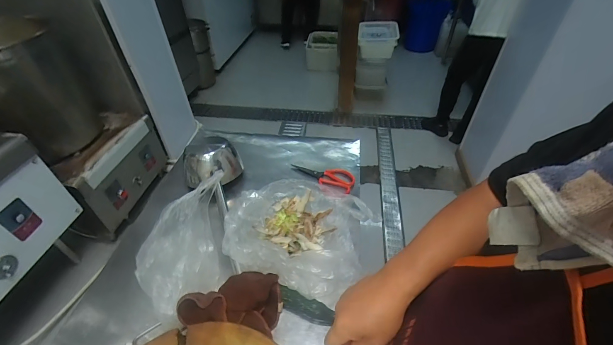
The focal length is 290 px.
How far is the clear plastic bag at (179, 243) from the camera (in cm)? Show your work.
Edge pixels: (220, 170), (158, 313)
Physical size ≈ 35.1 cm
Apparent size = √((220 - 158)² + (313 - 170)²) = 156 px
Depth = focal length · physical size / apparent size = 290 · 35.1 / 156 = 65.2 cm
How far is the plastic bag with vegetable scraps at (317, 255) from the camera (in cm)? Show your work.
Edge pixels: (226, 214), (362, 274)
Physical size ≈ 34.5 cm
Apparent size = √((362 - 226)² + (274 - 214)²) = 149 px
Depth = focal length · physical size / apparent size = 290 · 34.5 / 149 = 67.1 cm
